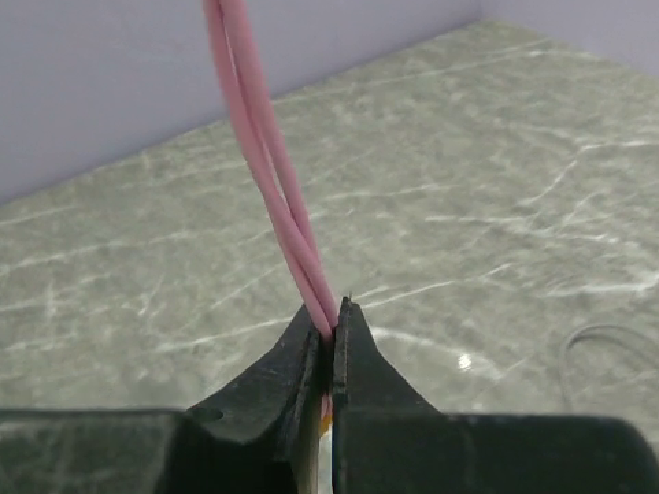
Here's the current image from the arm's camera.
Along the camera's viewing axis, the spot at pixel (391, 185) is 51.5 cm out.
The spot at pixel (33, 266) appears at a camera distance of 51.3 cm.
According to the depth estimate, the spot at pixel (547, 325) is 37.0 cm from the camera.
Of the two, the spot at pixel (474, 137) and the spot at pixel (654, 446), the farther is the spot at pixel (474, 137).
